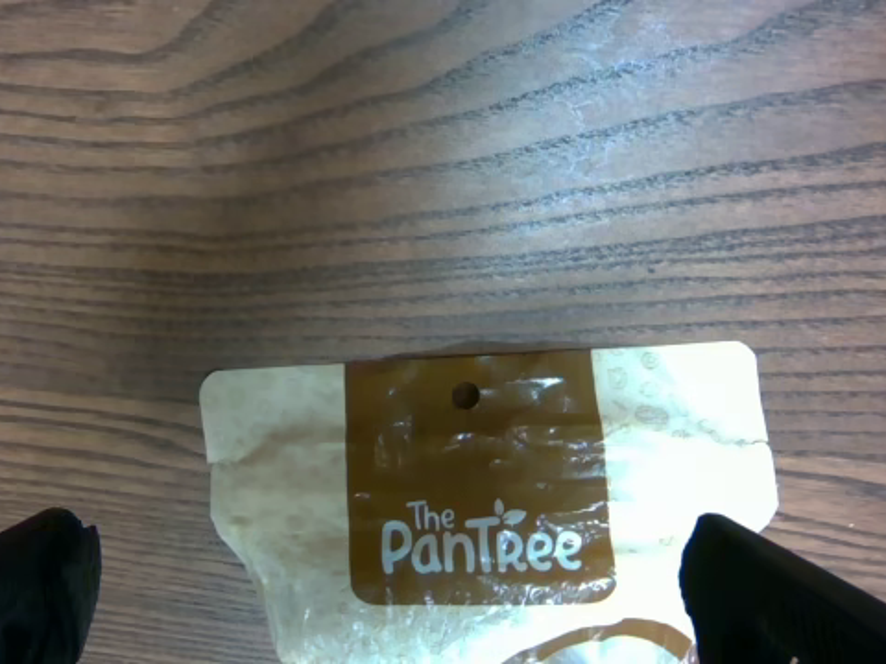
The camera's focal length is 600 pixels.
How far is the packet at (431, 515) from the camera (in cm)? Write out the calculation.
Physical size ≈ 16.1 cm
Edges: (216, 526), (776, 498)
Apparent size = sqrt((776 - 216)^2 + (526 - 498)^2) = 561 px
Distance = focal length * physical size / apparent size = 600 * 16.1 / 561 = 17.2 cm
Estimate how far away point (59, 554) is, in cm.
8.9
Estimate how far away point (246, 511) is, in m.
0.189
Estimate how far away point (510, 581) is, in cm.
15.9
